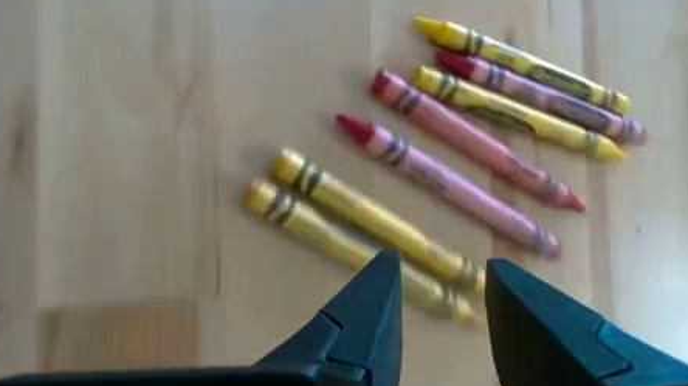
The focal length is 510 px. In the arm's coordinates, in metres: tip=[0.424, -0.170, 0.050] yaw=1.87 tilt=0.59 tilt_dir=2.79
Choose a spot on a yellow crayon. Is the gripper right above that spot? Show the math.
Yellow crayon: at (369, 228)
Where the gripper would land: (376, 263)
Offset right in the image ≈ -0.003 m
Offset up in the image ≈ 0.010 m
Image right, in the arm's axes = (cos(yaw), sin(yaw)) = (cos(1.87), sin(1.87)) = (-0.295, 0.956)
Image up, in the arm's axes = (-sin(yaw), cos(yaw)) = (-0.956, -0.295)
Move = offset right × image right + offset up × image up = -0.003 × (-0.295, 0.956) + 0.010 × (-0.956, -0.295) = (-0.009, -0.006) m
Goal = tip + move = (0.424, -0.170) + (-0.009, -0.006) = (0.415, -0.176) m
Distance to move = √((-0.009)² + (-0.006)²) = 0.011 m
Lined up (within 0.02 m)? 0.011 < 0.02, so yes
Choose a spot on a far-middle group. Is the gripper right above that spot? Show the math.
Far-middle group: at (474, 134)
Where the gripper would land: (376, 263)
Offset right in the image ≈ 0.032 m
Offset up in the image ≈ 0.042 m
Image right, in the arm's axes = (cos(yaw), sin(yaw)) = (cos(1.87), sin(1.87)) = (-0.295, 0.956)
Image up, in the arm's axes = (-sin(yaw), cos(yaw)) = (-0.956, -0.295)
Move = offset right × image right + offset up × image up = 0.032 × (-0.295, 0.956) + 0.042 × (-0.956, -0.295) = (-0.050, 0.018) m
Goal = tip + move = (0.424, -0.170) + (-0.050, 0.018) = (0.374, -0.152) m
Distance to move = √((-0.050)² + 0.018²) = 0.053 m
Lined up (within 0.02 m)? 0.053 ≥ 0.02, so no
